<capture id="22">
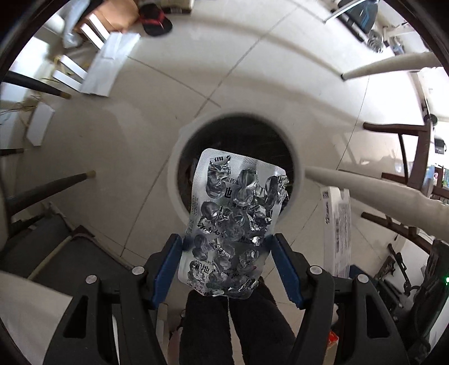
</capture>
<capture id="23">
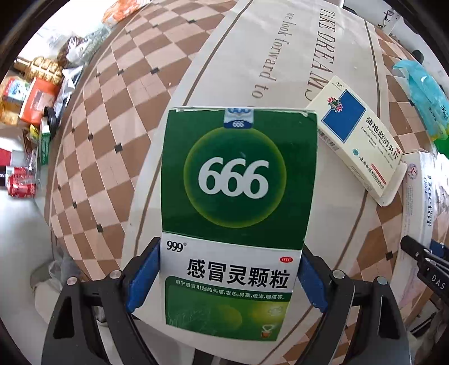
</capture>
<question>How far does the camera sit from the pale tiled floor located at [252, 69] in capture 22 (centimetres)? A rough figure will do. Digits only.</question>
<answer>56</answer>
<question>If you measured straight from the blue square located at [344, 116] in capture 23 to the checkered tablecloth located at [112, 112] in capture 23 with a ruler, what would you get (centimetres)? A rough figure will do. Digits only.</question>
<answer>30</answer>
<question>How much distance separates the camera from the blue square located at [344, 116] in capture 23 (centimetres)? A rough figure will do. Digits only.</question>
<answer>13</answer>
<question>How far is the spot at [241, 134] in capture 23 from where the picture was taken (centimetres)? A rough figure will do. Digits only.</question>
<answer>8</answer>
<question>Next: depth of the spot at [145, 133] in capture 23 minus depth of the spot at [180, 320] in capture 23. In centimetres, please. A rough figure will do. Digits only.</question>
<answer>9</answer>
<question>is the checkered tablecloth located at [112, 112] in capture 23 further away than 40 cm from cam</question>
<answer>no</answer>
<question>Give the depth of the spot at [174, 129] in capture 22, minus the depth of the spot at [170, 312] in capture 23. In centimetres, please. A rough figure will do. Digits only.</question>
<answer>48</answer>
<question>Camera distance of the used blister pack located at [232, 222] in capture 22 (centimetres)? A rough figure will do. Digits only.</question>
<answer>11</answer>
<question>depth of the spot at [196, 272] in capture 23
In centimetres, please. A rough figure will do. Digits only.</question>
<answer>9</answer>
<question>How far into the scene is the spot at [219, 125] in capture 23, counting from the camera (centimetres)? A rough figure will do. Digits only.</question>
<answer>8</answer>
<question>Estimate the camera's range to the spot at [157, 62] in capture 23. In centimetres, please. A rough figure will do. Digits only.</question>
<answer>18</answer>
